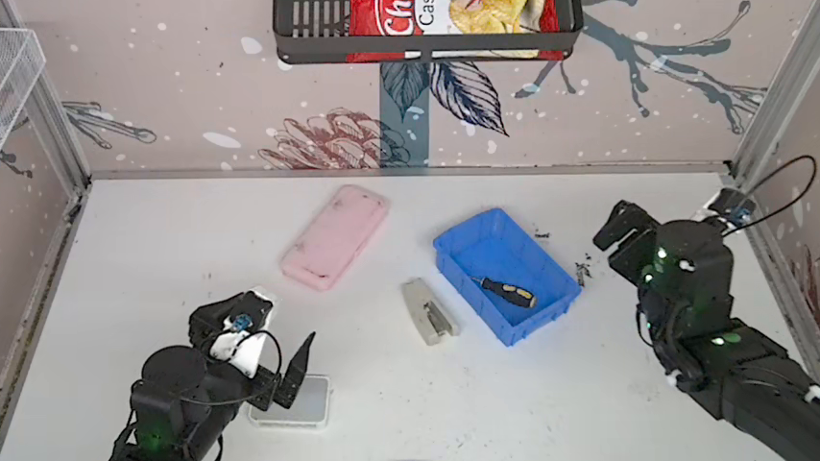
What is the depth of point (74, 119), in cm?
118.7
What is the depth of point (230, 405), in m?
0.712
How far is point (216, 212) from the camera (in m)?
1.200
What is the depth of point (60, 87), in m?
1.131
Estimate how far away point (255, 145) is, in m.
1.238
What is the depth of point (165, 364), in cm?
64.0
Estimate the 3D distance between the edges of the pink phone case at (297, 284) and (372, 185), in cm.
22.3
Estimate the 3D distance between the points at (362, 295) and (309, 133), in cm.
32.1
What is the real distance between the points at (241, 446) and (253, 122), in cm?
54.8
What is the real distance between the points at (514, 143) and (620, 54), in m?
0.232
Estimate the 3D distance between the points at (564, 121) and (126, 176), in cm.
78.2
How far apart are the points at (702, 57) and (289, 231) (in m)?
0.716
